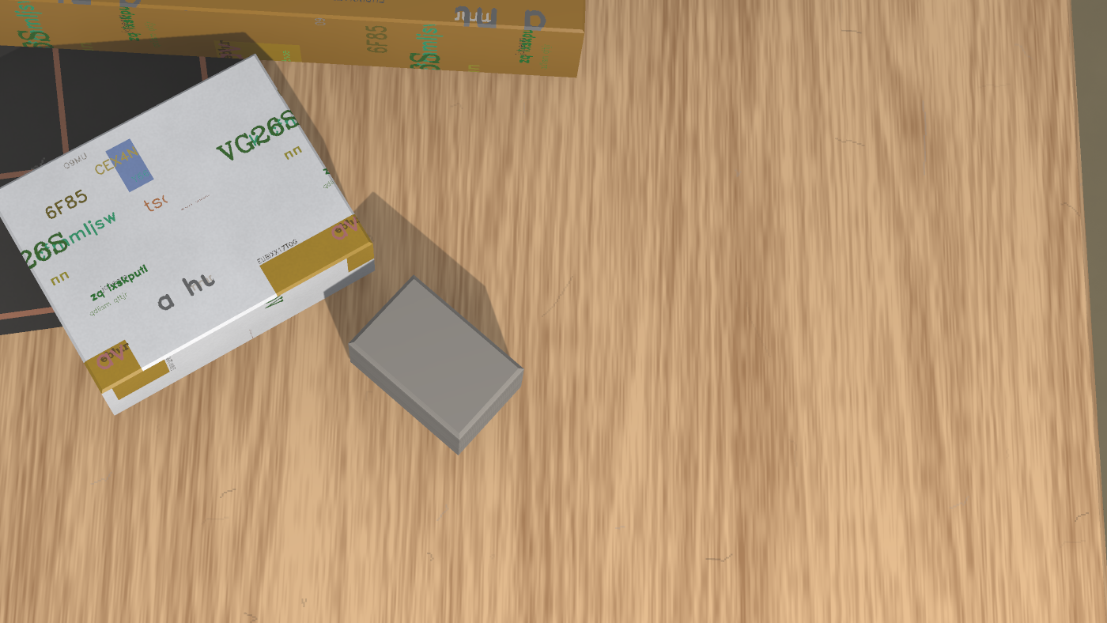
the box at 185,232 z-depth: 591 mm
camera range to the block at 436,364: 590 mm
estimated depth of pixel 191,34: 620 mm
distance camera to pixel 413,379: 588 mm
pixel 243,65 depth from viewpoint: 608 mm
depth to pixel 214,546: 593 mm
